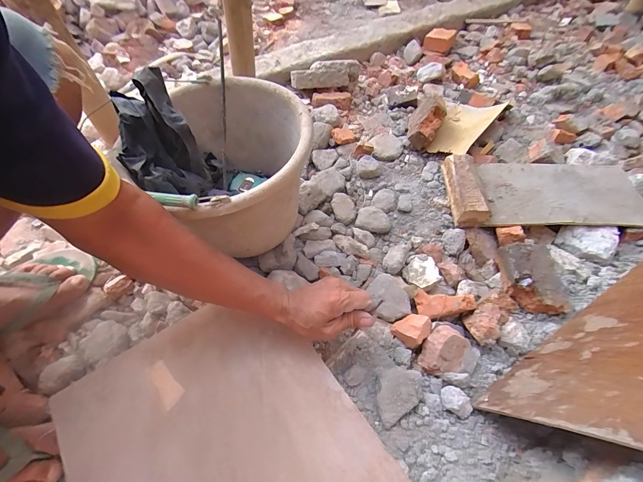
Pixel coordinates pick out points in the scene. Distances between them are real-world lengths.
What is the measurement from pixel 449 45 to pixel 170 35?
1196 mm

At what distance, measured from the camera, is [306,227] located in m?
0.603

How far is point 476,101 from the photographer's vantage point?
2.686 feet

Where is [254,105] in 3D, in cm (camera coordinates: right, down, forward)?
(-11.1, -22.5, 51.9)

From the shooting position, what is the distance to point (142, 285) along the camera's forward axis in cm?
54.5

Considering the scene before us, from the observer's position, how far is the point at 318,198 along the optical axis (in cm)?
63.9

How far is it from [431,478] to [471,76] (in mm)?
978

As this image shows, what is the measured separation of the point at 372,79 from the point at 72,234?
0.894 meters

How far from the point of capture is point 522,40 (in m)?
1.004

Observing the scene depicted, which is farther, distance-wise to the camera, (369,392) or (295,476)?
(369,392)

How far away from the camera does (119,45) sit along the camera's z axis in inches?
53.44

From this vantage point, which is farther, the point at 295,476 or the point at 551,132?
the point at 551,132

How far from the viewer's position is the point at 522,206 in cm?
61.6

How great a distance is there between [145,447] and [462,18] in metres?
1.361

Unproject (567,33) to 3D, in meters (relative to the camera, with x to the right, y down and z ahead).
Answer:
(0.811, -0.683, 1.032)

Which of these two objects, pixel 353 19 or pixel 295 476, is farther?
pixel 353 19

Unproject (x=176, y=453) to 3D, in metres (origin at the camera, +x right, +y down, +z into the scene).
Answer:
(-0.167, 0.245, 0.361)

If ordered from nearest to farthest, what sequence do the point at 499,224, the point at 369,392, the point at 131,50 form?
the point at 369,392 → the point at 499,224 → the point at 131,50

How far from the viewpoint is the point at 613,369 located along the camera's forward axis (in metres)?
0.322

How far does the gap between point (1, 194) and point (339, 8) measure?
1.825m

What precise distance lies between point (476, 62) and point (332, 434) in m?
1.085

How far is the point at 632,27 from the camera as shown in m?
1.002

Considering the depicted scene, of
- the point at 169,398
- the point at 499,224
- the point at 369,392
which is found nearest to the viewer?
the point at 169,398
